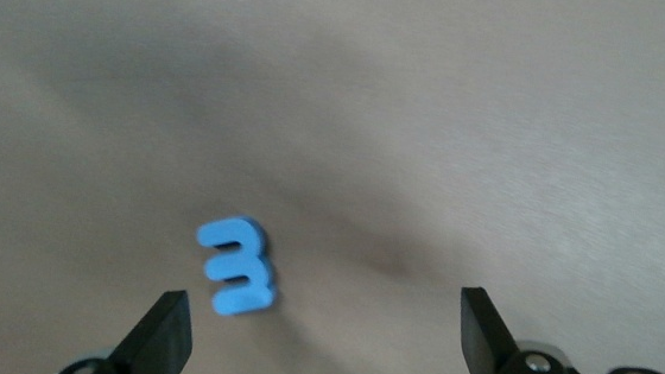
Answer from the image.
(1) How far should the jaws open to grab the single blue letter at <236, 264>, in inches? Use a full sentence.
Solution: The span of the single blue letter at <236, 264> from edge to edge is 1.0 in.
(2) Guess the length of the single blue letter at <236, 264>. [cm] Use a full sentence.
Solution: In the real world, the longest dimension of the single blue letter at <236, 264> is about 3.6 cm.
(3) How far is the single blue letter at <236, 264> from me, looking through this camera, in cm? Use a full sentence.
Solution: From where the picture was taken, the single blue letter at <236, 264> is about 17.9 cm away.
